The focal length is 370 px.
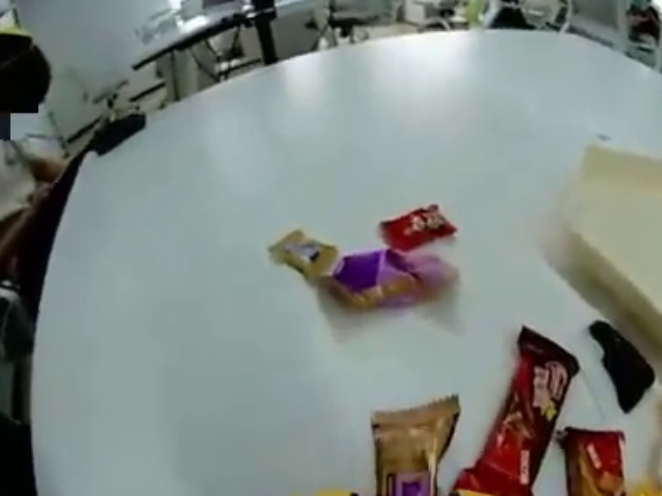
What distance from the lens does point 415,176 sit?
0.928ft

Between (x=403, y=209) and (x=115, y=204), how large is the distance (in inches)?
12.26

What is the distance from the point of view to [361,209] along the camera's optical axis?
26.3 centimetres

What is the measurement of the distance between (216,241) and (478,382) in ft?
0.67

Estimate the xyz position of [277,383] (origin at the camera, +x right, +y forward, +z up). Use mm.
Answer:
(-29, 180, -68)

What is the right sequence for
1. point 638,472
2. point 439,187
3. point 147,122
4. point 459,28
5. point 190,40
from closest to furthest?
point 638,472, point 439,187, point 147,122, point 190,40, point 459,28

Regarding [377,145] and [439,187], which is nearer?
[439,187]

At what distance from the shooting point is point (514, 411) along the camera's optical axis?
0.444 feet

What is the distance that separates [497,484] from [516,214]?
0.603 feet

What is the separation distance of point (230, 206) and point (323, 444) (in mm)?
208

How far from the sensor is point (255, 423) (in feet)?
0.55

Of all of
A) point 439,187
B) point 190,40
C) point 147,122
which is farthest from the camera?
point 190,40

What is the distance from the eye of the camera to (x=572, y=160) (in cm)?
27.9

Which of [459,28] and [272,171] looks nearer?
[272,171]

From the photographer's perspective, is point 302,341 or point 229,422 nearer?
point 229,422

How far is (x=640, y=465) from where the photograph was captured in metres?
0.11

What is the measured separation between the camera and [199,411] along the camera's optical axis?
17.7cm

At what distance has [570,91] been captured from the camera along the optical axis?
1.335ft

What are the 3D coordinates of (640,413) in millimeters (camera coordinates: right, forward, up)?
(155, 124, -78)

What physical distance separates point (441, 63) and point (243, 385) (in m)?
0.52

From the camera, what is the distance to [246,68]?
3.37 m

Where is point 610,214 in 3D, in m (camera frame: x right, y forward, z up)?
(0.202, 0.217, 0.035)

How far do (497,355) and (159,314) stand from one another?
8.41 inches
